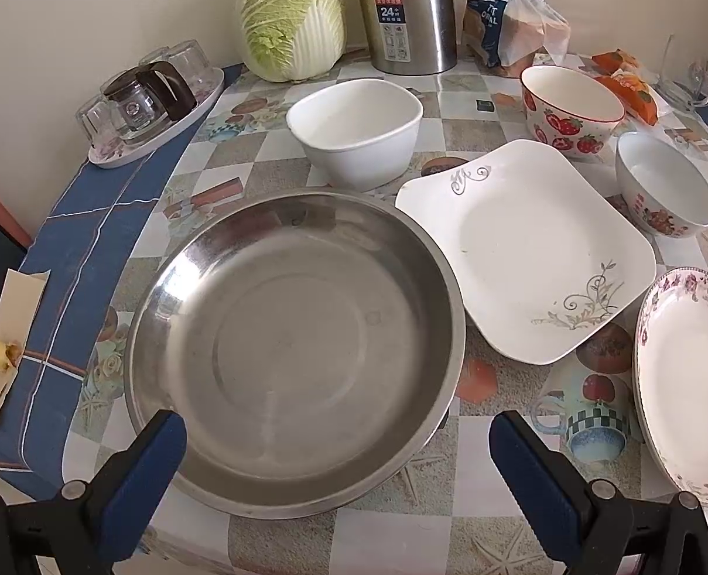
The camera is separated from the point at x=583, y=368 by 0.20 meters.
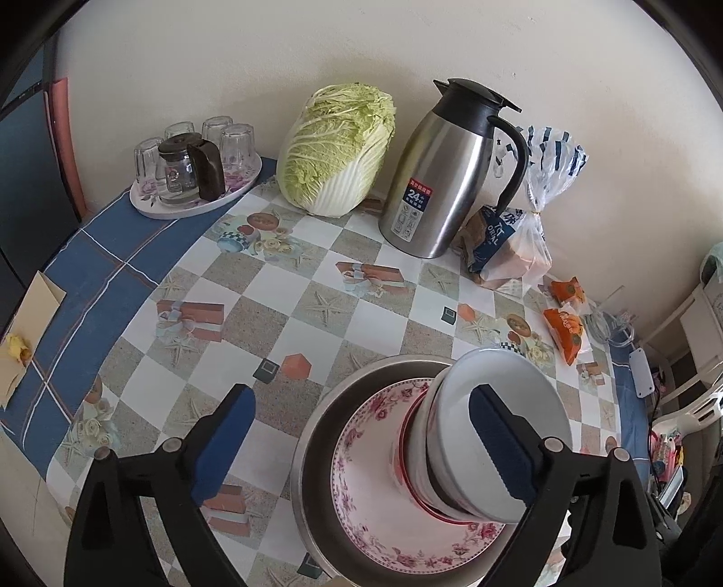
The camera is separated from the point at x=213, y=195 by 0.37 meters.
